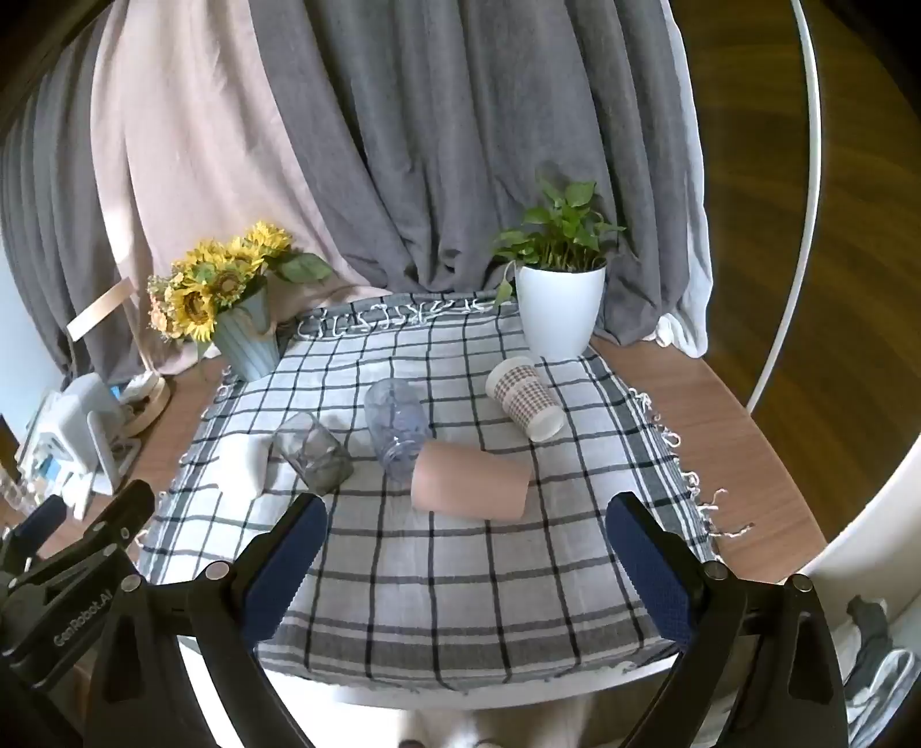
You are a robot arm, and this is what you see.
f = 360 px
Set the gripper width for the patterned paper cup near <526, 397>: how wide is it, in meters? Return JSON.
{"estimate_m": 0.056}
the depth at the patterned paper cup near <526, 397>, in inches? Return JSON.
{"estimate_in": 16.1}
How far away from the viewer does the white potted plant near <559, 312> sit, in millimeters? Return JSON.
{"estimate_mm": 488}
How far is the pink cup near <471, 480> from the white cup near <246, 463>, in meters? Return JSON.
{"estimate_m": 0.273}
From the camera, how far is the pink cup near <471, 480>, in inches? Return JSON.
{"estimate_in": 12.6}
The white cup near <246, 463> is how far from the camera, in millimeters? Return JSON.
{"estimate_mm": 363}
